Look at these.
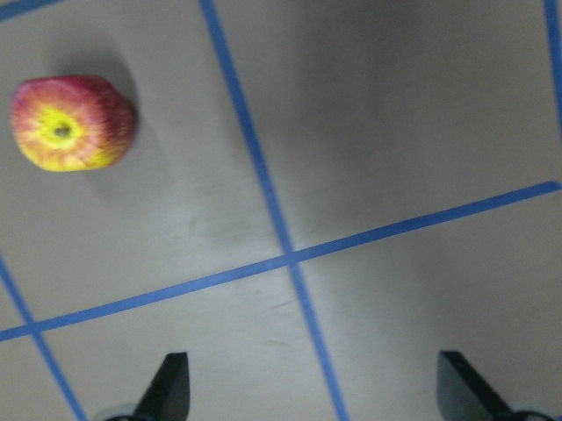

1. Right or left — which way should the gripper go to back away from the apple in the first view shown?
right
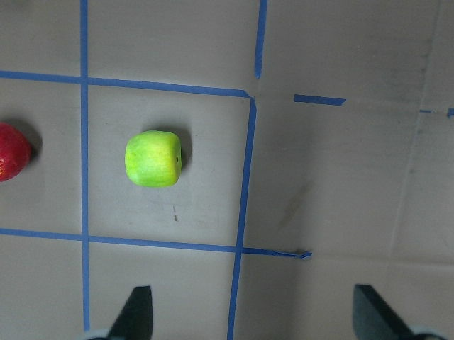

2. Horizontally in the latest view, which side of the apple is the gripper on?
right
